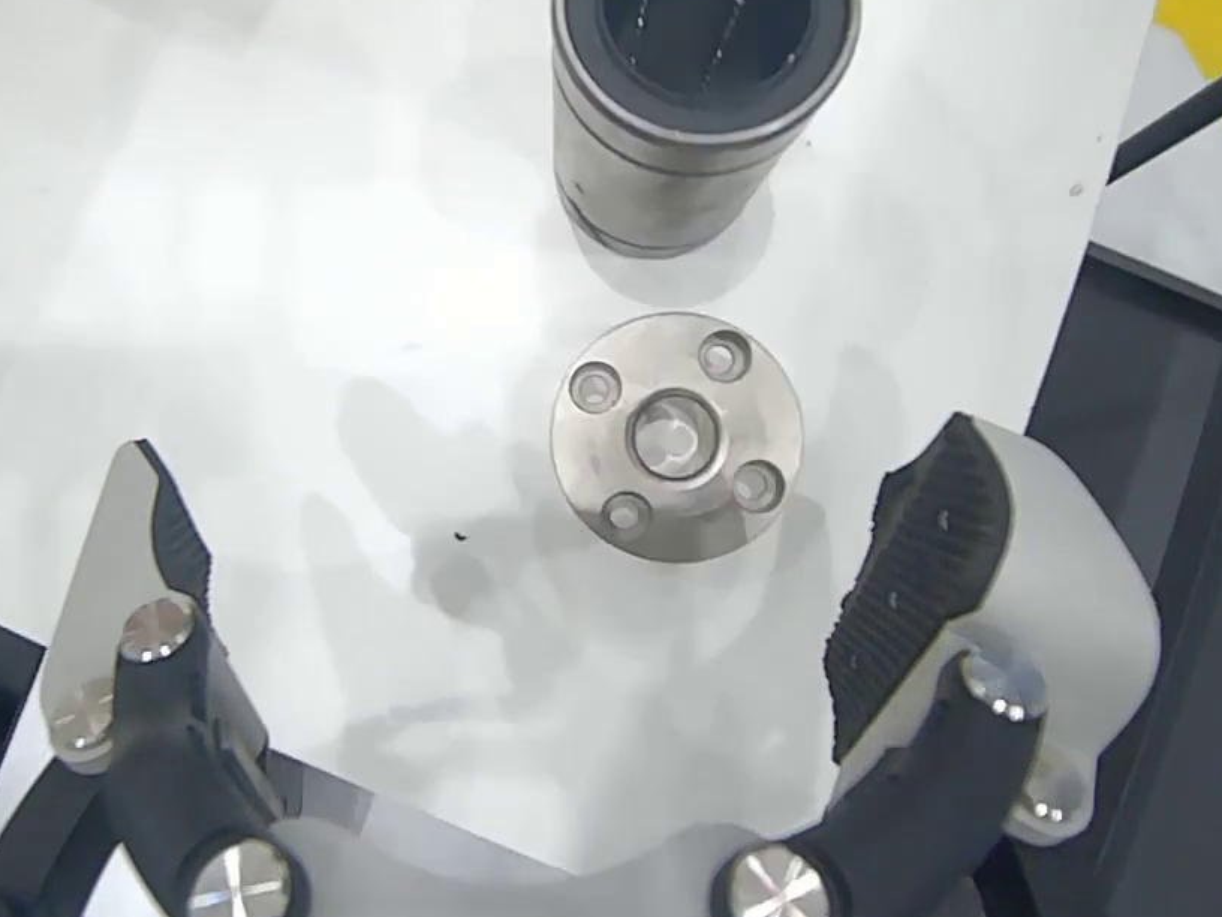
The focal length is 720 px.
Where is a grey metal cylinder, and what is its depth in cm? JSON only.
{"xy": [698, 57], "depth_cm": 15.1}
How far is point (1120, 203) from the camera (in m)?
0.807
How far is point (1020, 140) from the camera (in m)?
0.188
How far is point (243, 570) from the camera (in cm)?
18.7
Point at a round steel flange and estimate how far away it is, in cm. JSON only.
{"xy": [674, 451], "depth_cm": 17.5}
